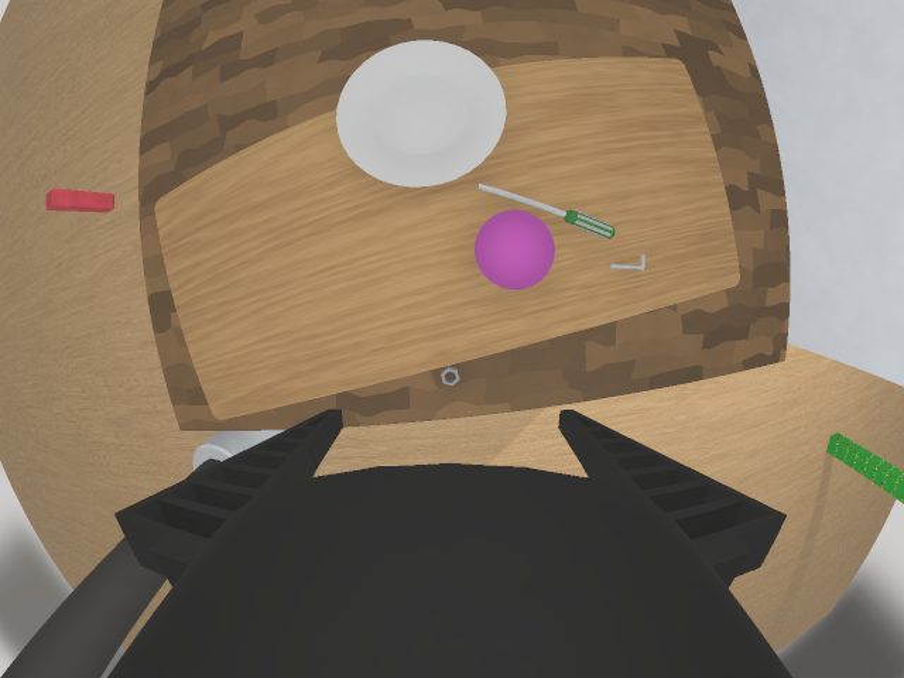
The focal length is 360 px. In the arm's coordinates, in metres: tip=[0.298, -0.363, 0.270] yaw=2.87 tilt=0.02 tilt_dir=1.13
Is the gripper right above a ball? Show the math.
Ball: pixel (514, 249)
Where the gripper would land: (451, 317)
Error right in the image ~ 0.046 m
Error up in the image ~ 0.062 m
Image right, in the arm's axes = (cos(yaw), sin(yaw)) = (cos(2.87), sin(2.87)) = (-0.963, 0.268)
Image up, in the arm's axes = (-sin(yaw), cos(yaw)) = (-0.268, -0.963)
Move = error right * image right + error up * image up = 0.046 * (-0.963, 0.268) + 0.062 * (-0.268, -0.963) = (-0.061, -0.047) m
Target = tip + move = (0.298, -0.363) + (-0.061, -0.047) = (0.237, -0.410) m
Length of the move = sqrt((-0.061)**2 + (-0.047)**2) = 0.077 m
Lined up (within 0.02 m)? 0.077 >= 0.02, so no
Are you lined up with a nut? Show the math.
Nut: pixel (449, 382)
Where the gripper would land: (451, 317)
Error right in the image ~ -0.002 m
Error up in the image ~ -0.061 m
Image right, in the arm's axes = (cos(yaw), sin(yaw)) = (cos(2.87), sin(2.87)) = (-0.963, 0.268)
Image up, in the arm's axes = (-sin(yaw), cos(yaw)) = (-0.268, -0.963)
Move = error right * image right + error up * image up = -0.002 * (-0.963, 0.268) + (-0.061) * (-0.268, -0.963) = (0.018, 0.058) m
Target = tip + move = (0.298, -0.363) + (0.018, 0.058) = (0.316, -0.305) m
Length of the move = sqrt(0.018**2 + 0.058**2) = 0.061 m
Lined up (within 0.02 m)? 0.061 >= 0.02, so no
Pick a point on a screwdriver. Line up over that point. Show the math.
Screwdriver: pixel (568, 215)
Where the gripper would land: (451, 317)
Error right in the image ~ 0.105 m
Error up in the image ~ 0.098 m
Image right, in the arm's axes = (cos(yaw), sin(yaw)) = (cos(2.87), sin(2.87)) = (-0.963, 0.268)
Image up, in the arm's axes = (-sin(yaw), cos(yaw)) = (-0.268, -0.963)
Move = error right * image right + error up * image up = 0.105 * (-0.963, 0.268) + 0.098 * (-0.268, -0.963) = (-0.127, -0.066) m
Target = tip + move = (0.298, -0.363) + (-0.127, -0.066) = (0.171, -0.429) m
Length of the move = sqrt((-0.127)**2 + (-0.066)**2) = 0.143 m
Lined up to begin with (within 0.02 m)? 0.143 >= 0.02, so no
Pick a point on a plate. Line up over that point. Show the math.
Plate: pixel (421, 113)
Where the gripper would land: (451, 317)
Error right in the image ~ -0.029 m
Error up in the image ~ 0.194 m
Image right, in the arm's axes = (cos(yaw), sin(yaw)) = (cos(2.87), sin(2.87)) = (-0.963, 0.268)
Image up, in the arm's axes = (-sin(yaw), cos(yaw)) = (-0.268, -0.963)
Move = error right * image right + error up * image up = -0.029 * (-0.963, 0.268) + 0.194 * (-0.268, -0.963) = (-0.024, -0.195) m
Target = tip + move = (0.298, -0.363) + (-0.024, -0.195) = (0.274, -0.558) m
Length of the move = sqrt((-0.024)**2 + (-0.195)**2) = 0.196 m
Lined up to begin with (within 0.02 m)? 0.196 >= 0.02, so no
